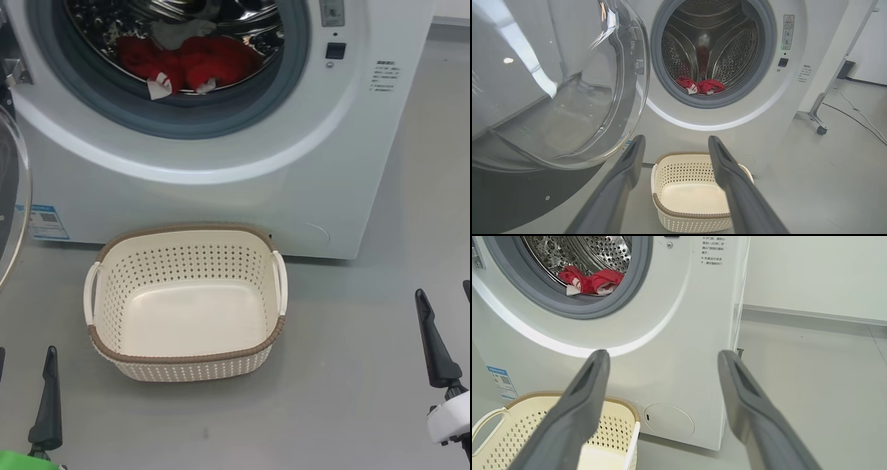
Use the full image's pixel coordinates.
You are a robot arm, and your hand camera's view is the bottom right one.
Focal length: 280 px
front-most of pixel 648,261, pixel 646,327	pixel 648,261
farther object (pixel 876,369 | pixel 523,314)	pixel 876,369
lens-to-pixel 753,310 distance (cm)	113.5
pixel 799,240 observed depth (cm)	84.6
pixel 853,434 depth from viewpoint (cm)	66.4
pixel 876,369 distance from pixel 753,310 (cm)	44.5
